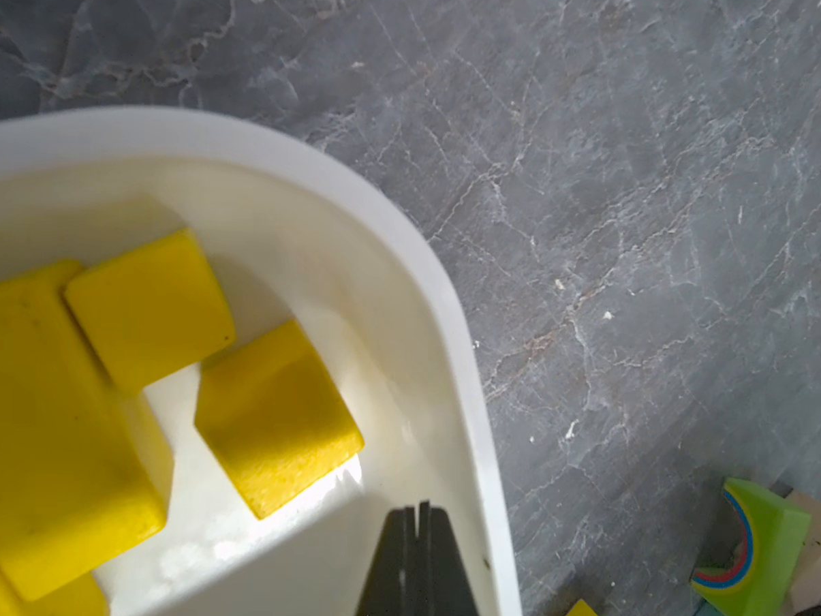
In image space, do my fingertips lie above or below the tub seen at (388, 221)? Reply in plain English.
The fingertips appear below the tub seen at (388, 221) in the image.
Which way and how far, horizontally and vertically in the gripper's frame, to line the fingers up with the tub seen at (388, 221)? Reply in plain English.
The in-plane displacement from the gripper axis to the tub seen at (388, 221) amounts to 0.1 in left and 2.5 in up.
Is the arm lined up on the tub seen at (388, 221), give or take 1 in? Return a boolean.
False
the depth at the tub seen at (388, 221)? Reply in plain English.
The camera is separated from the tub seen at (388, 221) by 2.9 in.
